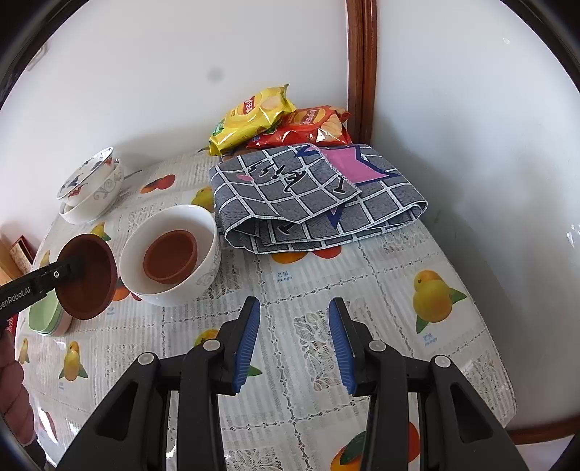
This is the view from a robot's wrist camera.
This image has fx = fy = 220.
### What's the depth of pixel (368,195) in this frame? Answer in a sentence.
Along the camera's viewing axis, pixel (368,195) is 27.2 cm out.

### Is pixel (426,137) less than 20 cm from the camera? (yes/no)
No.

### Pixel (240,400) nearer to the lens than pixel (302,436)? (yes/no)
No.

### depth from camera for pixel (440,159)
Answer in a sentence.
Relative to the camera, pixel (440,159) sits at a depth of 33.1 cm.

